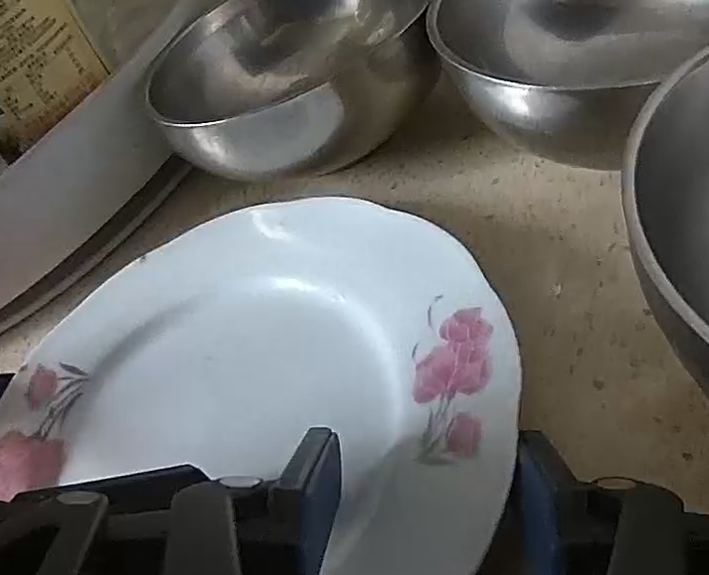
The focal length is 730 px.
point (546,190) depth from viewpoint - 0.221 m
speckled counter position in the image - (572,273)
